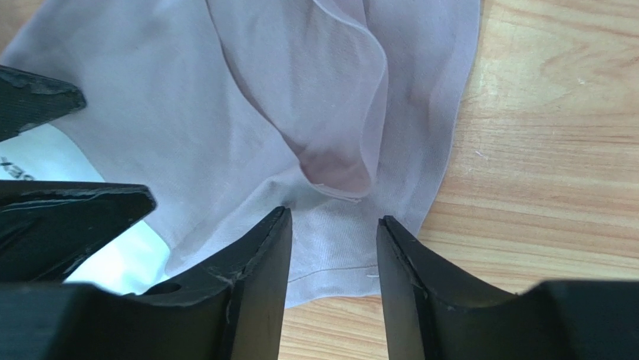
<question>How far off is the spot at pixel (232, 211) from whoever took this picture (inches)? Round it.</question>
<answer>7</answer>
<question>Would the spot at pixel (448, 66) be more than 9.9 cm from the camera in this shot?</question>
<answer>yes</answer>
